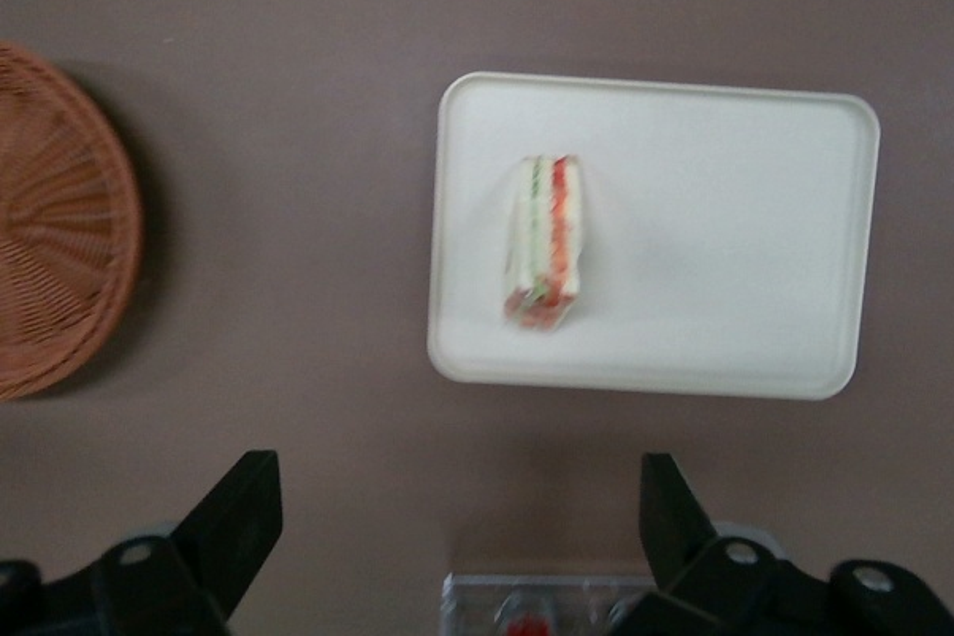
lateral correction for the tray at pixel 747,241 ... right
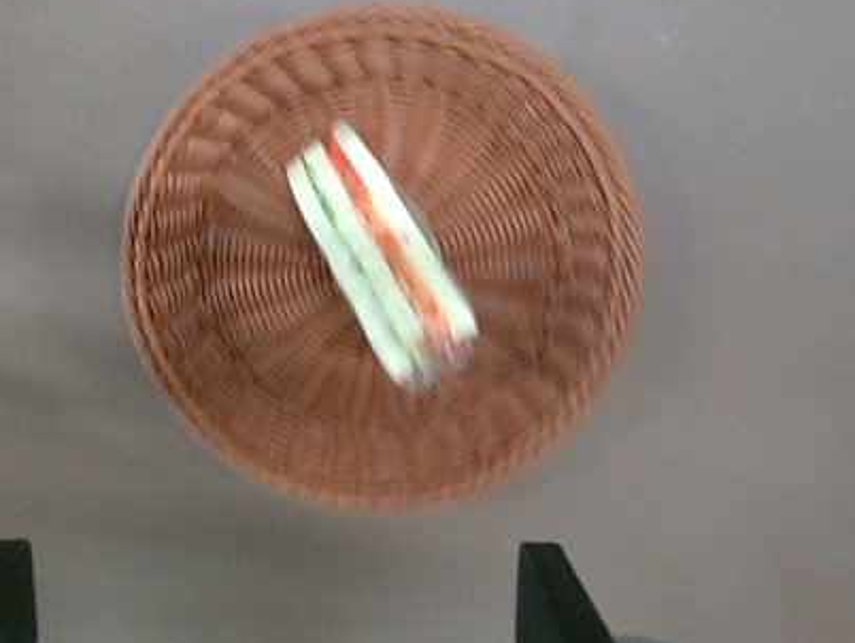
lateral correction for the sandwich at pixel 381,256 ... right
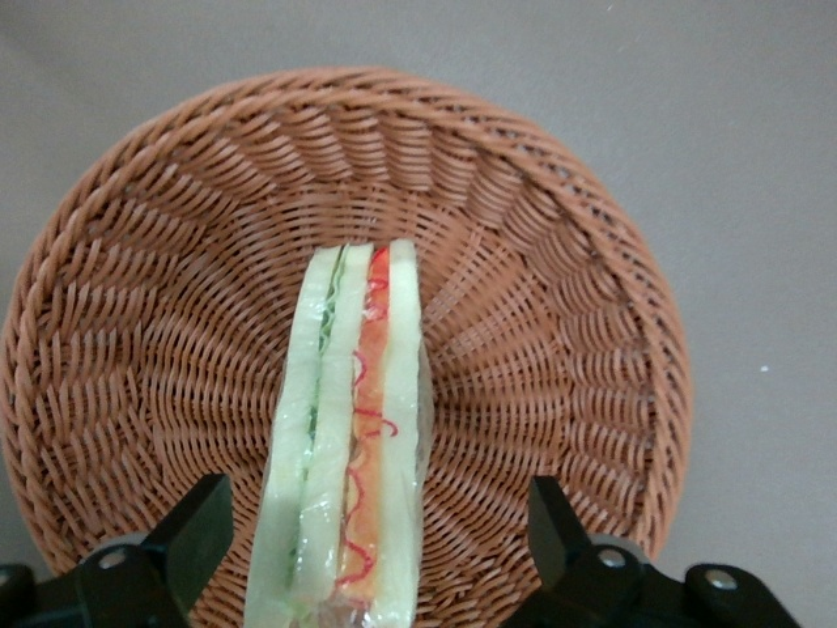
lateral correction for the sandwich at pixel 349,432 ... left
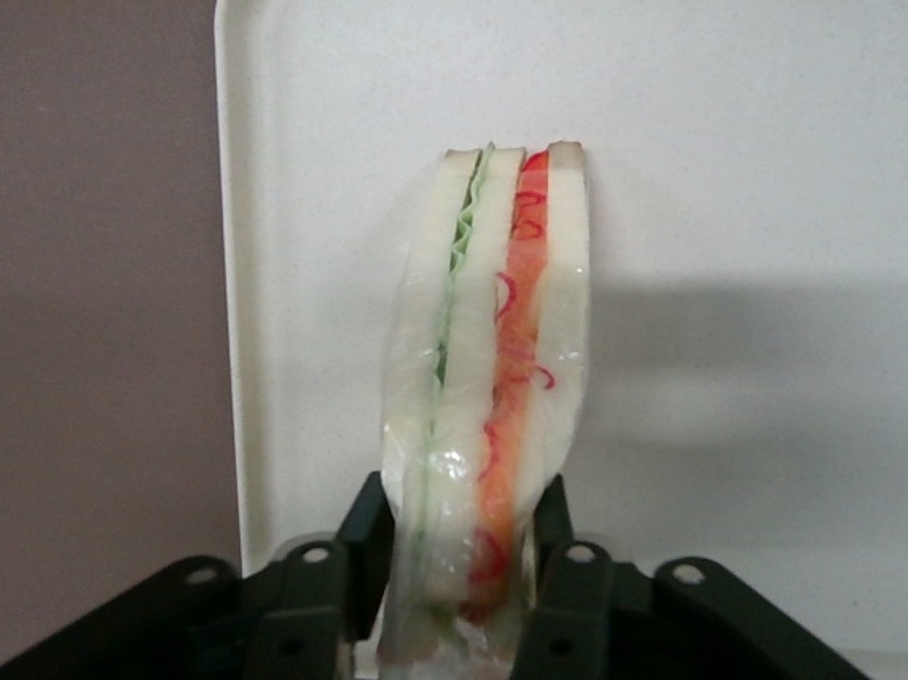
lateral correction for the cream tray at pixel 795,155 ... right
